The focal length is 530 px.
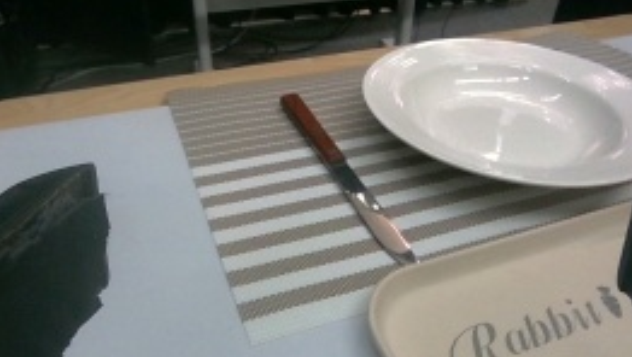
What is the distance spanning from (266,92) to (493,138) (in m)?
0.188

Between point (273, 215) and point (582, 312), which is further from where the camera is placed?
point (273, 215)

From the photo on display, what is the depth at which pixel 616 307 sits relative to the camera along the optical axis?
0.261 meters

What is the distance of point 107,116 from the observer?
16.16 inches

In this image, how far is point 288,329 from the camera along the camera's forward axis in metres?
0.250

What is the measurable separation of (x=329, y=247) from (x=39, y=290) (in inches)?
8.96

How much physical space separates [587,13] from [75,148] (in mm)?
1500

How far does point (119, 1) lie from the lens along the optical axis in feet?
5.241

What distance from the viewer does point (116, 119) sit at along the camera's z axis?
40.8 cm

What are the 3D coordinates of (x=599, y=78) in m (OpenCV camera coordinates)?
(0.223, -0.079, 0.409)

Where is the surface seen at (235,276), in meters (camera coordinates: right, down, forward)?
(-0.042, 0.051, 0.276)

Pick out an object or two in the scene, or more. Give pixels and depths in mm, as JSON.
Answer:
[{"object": "plate", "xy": [519, 107], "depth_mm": 416}]

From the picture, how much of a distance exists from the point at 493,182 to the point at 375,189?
8.0cm

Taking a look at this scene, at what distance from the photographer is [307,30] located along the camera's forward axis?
7.366 feet

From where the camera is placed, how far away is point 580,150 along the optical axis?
0.365m

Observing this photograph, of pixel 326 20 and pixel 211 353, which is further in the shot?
pixel 326 20

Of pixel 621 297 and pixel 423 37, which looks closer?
pixel 621 297

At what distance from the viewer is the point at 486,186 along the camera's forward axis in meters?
0.341
